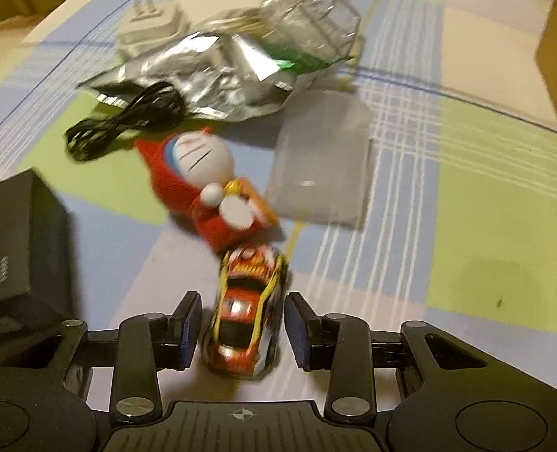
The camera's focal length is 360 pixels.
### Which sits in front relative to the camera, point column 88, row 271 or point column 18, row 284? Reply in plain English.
That's point column 18, row 284.

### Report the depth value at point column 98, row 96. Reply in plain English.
The camera is 236 millimeters from point column 98, row 96.

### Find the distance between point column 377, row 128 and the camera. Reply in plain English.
Point column 377, row 128 sits about 235 millimeters away.

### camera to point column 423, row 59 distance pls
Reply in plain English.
The camera is 276 millimeters from point column 423, row 59.

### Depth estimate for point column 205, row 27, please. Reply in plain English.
Around 281 millimeters.

